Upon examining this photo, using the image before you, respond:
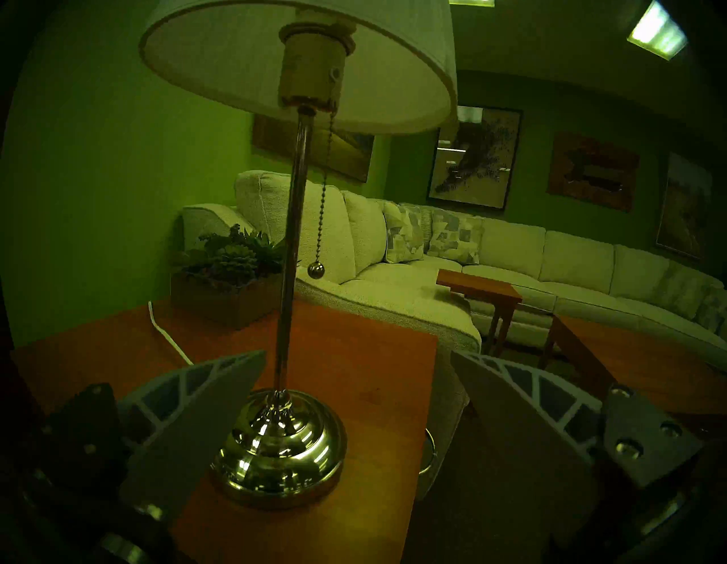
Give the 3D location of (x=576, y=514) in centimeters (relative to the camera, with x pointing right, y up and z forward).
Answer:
(4.6, -5.0, 4.3)

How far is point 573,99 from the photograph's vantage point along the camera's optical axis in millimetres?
2176

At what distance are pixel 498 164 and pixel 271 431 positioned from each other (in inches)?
117.78

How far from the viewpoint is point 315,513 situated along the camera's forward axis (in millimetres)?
219

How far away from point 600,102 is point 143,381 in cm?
365.5

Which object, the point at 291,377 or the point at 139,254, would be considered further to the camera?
the point at 139,254

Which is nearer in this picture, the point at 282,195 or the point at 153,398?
the point at 153,398

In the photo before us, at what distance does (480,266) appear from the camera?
2.334 meters

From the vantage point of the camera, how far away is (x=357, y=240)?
5.129 ft

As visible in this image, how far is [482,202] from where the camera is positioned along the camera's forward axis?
2.667 m

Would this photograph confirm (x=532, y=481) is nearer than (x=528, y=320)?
Yes

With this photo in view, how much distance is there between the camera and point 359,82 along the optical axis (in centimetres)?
23.6

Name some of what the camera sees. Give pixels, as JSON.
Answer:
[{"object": "string", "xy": [324, 189]}]

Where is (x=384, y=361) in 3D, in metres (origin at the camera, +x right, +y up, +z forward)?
(0.045, -0.146, 0.487)

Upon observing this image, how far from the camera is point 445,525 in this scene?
2.641ft

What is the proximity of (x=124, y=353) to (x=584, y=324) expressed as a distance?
1857 millimetres

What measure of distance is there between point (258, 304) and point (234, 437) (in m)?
0.347

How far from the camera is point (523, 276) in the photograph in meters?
2.236
